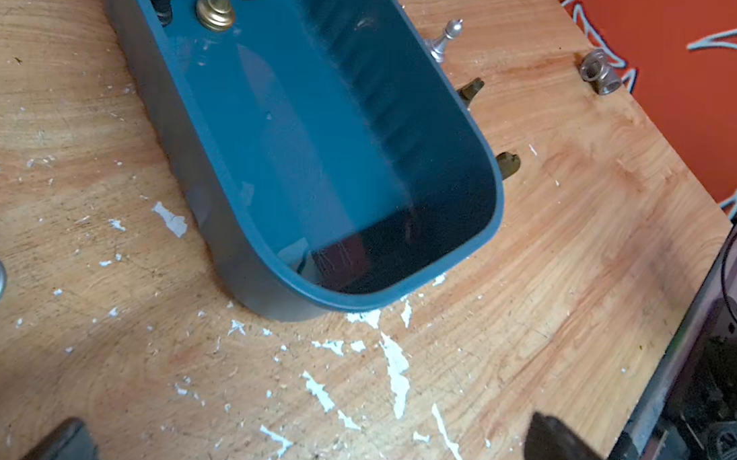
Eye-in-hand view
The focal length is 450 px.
Need the farther of pixel (x=83, y=107) and pixel (x=731, y=416) from the camera.
pixel (x=731, y=416)
Give the depth of pixel (x=299, y=96) relative to the camera. Answer in mm.
287 mm
How far is pixel (x=176, y=179) from where the picture was taken? Answer in mm.
219 mm
How far back from the lens is pixel (x=492, y=432)? Answer in mm.
276 mm
What's the depth of pixel (x=176, y=37) in this frame? Answer in mm.
249 mm
How far from the camera would you say pixel (x=484, y=238) is? Answer in mm.
230 mm
